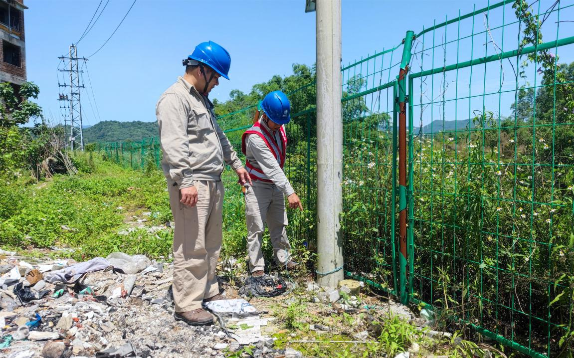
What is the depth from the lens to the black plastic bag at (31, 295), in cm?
355.5
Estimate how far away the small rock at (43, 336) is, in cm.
282.6
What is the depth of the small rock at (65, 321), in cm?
299.2
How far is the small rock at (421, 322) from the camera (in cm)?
309.8
